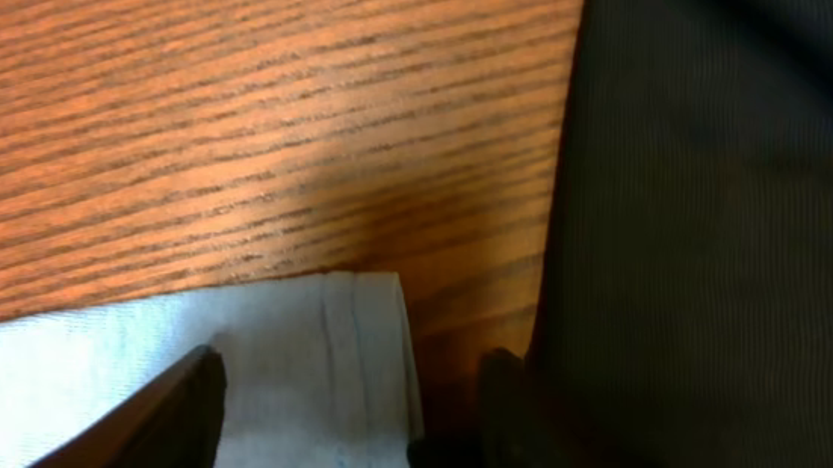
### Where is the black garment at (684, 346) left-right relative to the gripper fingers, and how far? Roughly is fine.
Right: 7 cm.

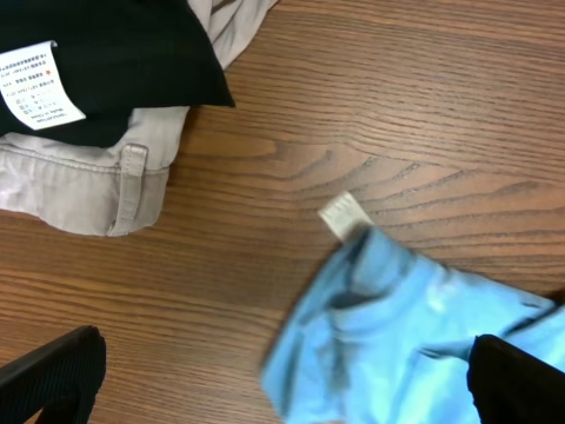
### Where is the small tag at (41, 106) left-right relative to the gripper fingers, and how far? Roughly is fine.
Left: 10 cm.

